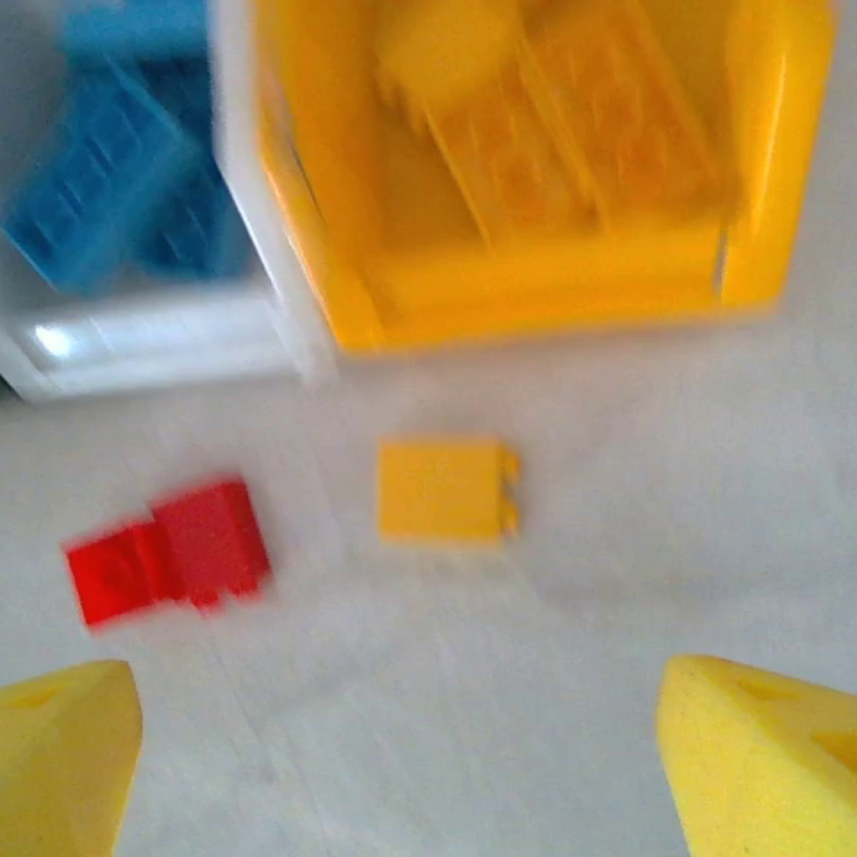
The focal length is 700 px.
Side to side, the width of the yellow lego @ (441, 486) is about 0.041 m.
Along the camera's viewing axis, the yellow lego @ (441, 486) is 0.215 m out.
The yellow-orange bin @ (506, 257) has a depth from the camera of 0.182 m.
